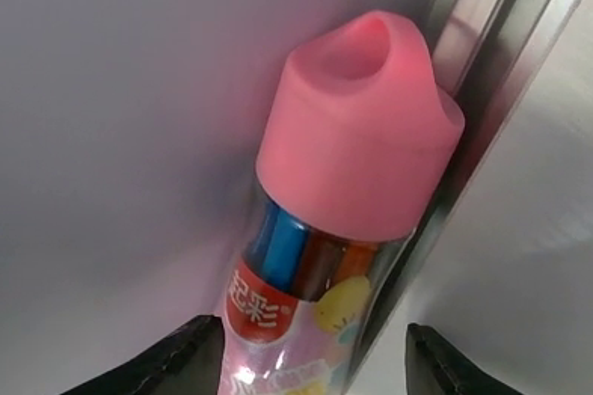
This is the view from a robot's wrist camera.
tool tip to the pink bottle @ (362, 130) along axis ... 0.014 m
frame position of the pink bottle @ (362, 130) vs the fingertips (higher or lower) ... higher
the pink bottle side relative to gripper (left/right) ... right
